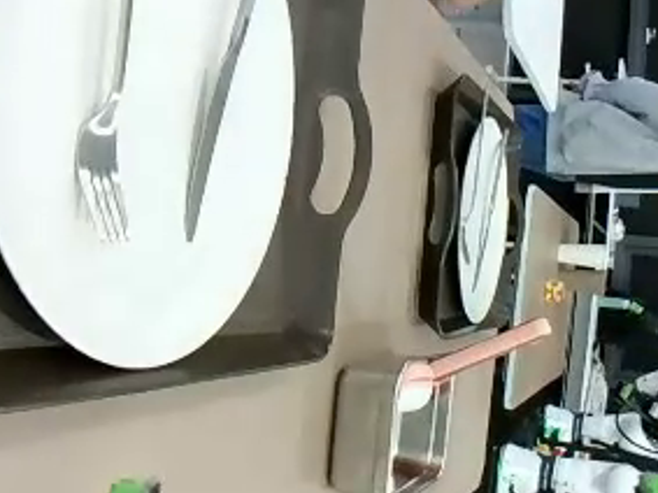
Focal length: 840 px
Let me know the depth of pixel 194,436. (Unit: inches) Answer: about 19 inches
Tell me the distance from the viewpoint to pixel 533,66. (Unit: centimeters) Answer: about 149 centimeters
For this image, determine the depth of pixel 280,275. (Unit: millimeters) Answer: about 553 millimeters
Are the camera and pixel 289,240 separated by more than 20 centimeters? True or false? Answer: true
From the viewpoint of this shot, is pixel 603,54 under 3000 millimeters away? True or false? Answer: false
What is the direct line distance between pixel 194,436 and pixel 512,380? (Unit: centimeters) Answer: about 187 centimeters
